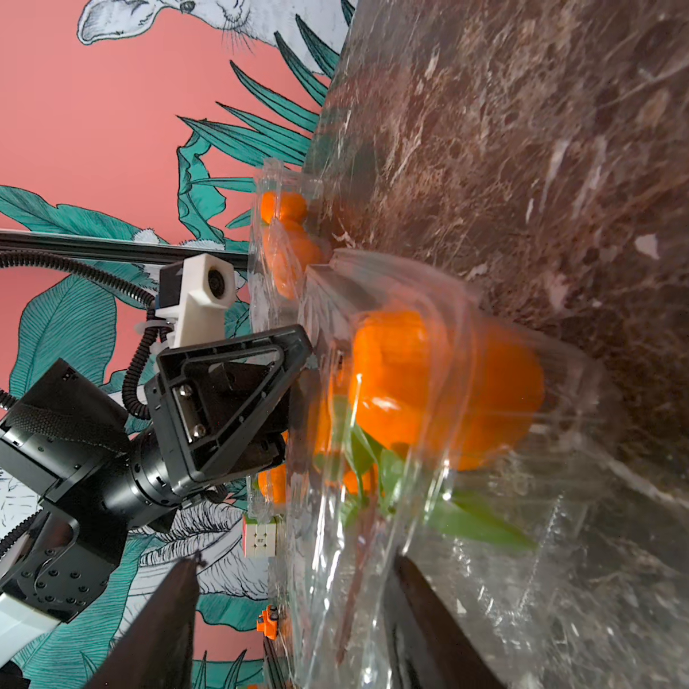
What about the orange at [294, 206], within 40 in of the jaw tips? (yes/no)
Yes.
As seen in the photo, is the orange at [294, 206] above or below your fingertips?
Above.
